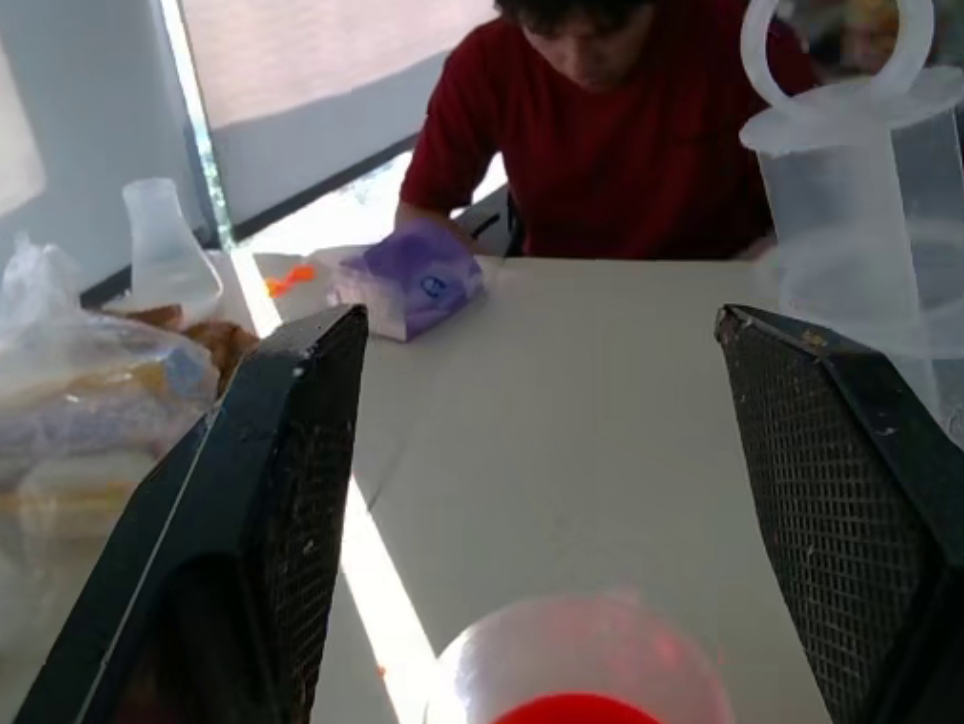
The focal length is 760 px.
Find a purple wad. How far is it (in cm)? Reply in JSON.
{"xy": [417, 277], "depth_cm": 69.1}
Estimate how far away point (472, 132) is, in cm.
107.6
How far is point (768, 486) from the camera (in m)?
0.089
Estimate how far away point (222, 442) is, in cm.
6.7
